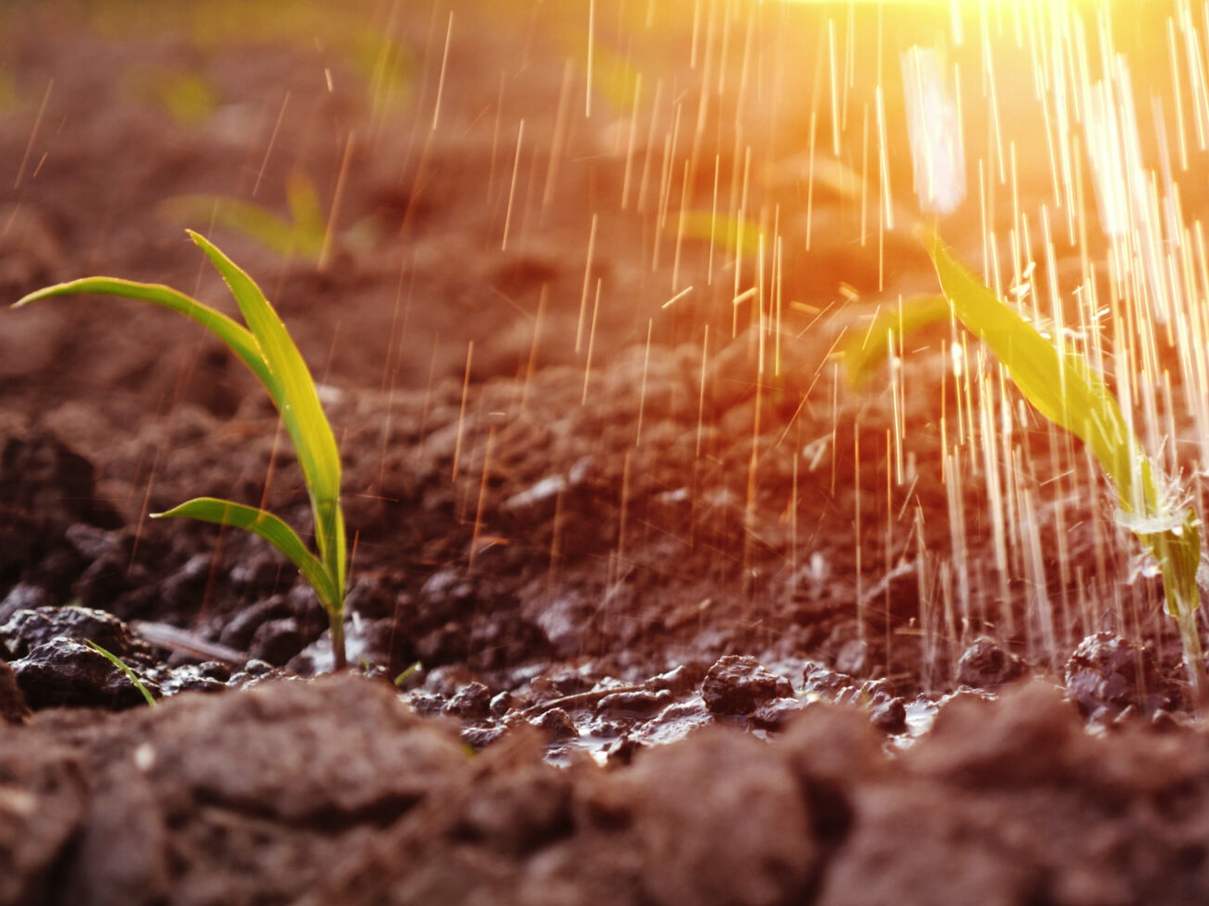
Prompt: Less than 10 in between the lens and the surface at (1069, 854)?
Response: yes

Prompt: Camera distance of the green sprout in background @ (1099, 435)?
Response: approx. 10.2 in

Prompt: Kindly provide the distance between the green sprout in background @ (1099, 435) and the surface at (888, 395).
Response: approx. 4.7 in

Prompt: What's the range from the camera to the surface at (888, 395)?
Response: approx. 14.7 in

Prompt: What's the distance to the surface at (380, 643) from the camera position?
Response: approx. 13.6 in

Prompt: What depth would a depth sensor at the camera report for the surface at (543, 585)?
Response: approx. 14.2 in

